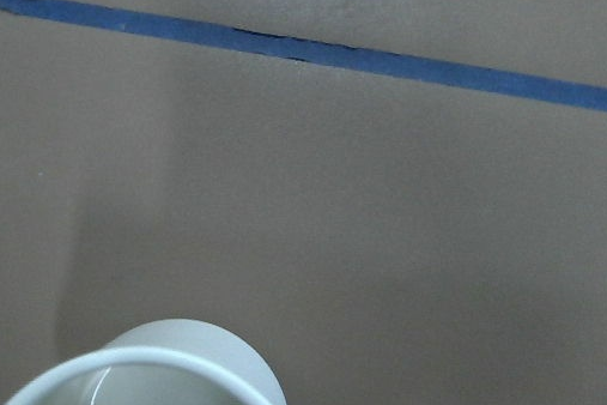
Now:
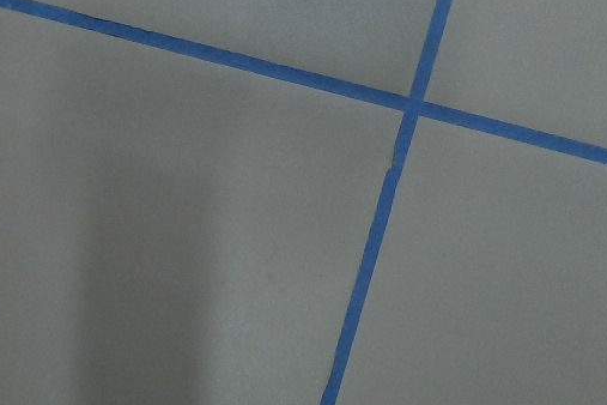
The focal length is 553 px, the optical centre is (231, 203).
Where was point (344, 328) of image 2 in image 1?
out of view
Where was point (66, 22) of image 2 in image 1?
[218, 44]
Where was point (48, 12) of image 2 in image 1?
[187, 32]
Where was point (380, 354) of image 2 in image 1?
out of view
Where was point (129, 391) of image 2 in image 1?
out of view
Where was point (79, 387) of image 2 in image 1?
out of view
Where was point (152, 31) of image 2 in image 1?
[361, 48]
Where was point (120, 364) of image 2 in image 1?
out of view
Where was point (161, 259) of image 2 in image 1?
out of view
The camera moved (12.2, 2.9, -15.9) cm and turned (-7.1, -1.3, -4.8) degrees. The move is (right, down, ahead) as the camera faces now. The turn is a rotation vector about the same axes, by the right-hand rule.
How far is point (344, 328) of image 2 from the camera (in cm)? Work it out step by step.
Match in image 1: out of view, so can't triangulate
Depth by eye ≈ 38.7 cm
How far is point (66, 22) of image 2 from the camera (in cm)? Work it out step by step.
Match in image 1: (218, 44)
Lens distortion: small
With the camera's turn undone = (218, 44) rotated by (7.1, 1.3, 4.8) degrees = (247, -33)
Disparity in x = 247 - 66 = 181 px
Pixels from centre = 247 - 231 = 16 px
Depth = (focal length * move right - pixels from centre * move ahead) / disparity = (553 * 12.2 - 16 * (-15.9)) / 181 = (6746.6 - (-254.4)) / 181 = 7001 / 181 = 38.7 cm
